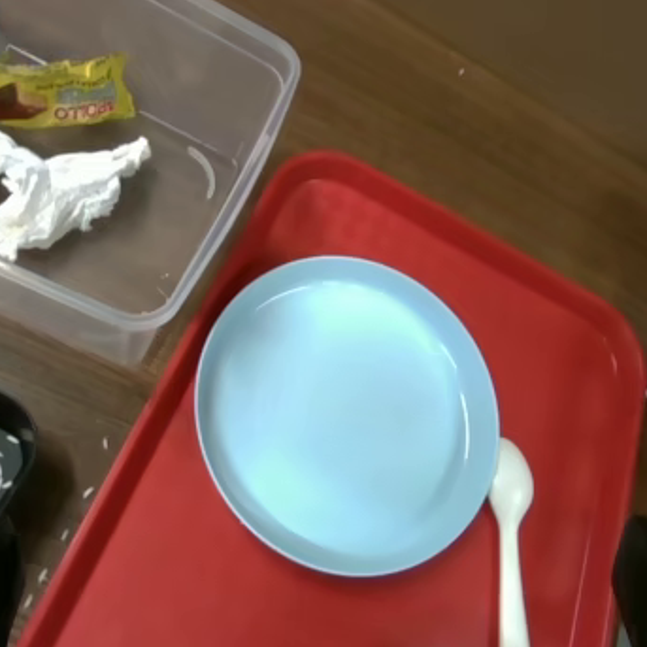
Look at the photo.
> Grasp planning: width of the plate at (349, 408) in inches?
7.2 inches
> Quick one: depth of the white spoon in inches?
14.9 inches
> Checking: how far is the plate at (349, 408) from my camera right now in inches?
14.5 inches
